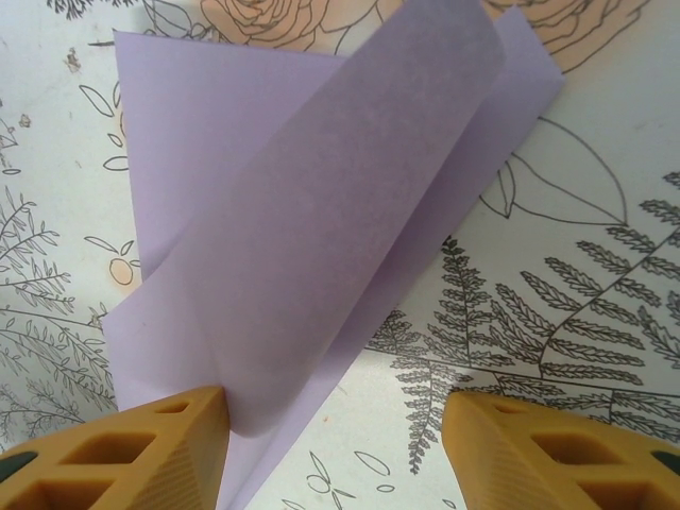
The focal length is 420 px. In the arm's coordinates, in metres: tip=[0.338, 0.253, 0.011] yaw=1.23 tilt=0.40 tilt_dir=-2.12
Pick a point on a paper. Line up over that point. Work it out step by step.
Paper: pixel (506, 116)
Spot straight below the gripper: (353, 390)
Offset right in the image ≈ 0.027 m
Offset up in the image ≈ 0.062 m
Image right, in the arm's axes = (cos(yaw), sin(yaw)) = (cos(1.23), sin(1.23)) = (0.334, 0.942)
Image up, in the arm's axes = (-sin(yaw), cos(yaw)) = (-0.942, 0.334)
Move = offset right × image right + offset up × image up = 0.027 × (0.334, 0.942) + 0.062 × (-0.942, 0.334) = (-0.049, 0.046) m
Goal = tip + move = (0.338, 0.253) + (-0.049, 0.046) = (0.289, 0.299) m
Distance to move = √((-0.049)² + 0.046²) = 0.067 m
Lined up to begin with (within 0.02 m)? 0.067 ≥ 0.02, so no
